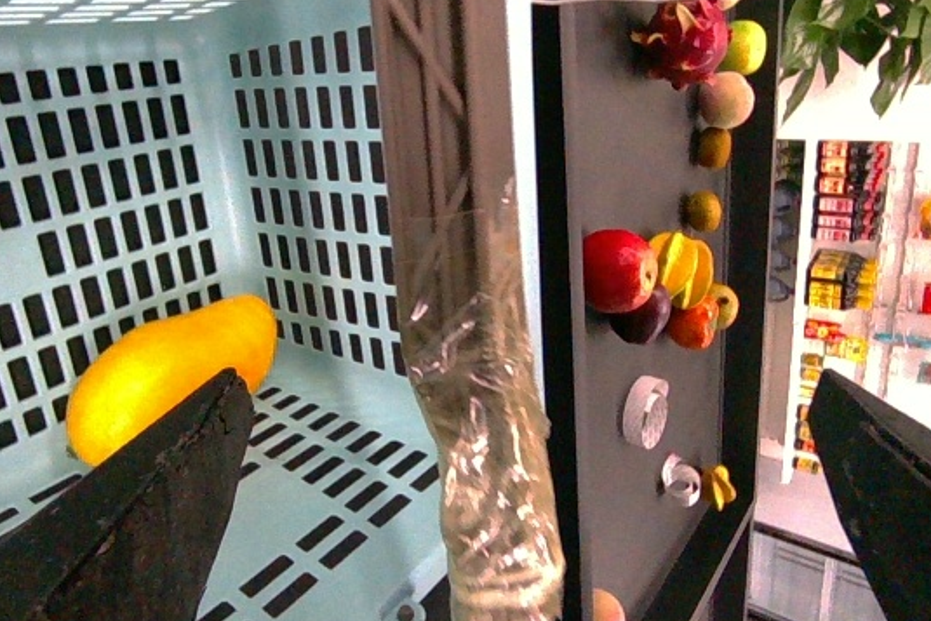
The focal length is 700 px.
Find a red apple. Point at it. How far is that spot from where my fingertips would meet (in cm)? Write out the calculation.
Where the fingertips would meet: pixel (525, 386), depth ≈ 10.2 cm
Red apple: pixel (620, 260), depth ≈ 79.7 cm
Forward = object depth − fingertip depth = 79.7 − 10.2 = 69.5 cm
Right of the fingertips ≈ 18.0 cm
Down from the fingertips ≈ -1.9 cm
Distance = √(forward² + right² + down²) = √(69.5² + 18.0² + (-1.9)²) = 71.8 cm
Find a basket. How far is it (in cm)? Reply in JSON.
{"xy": [140, 112], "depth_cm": 36.4}
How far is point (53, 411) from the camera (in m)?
0.35
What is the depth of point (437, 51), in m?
0.08
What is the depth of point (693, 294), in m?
1.03
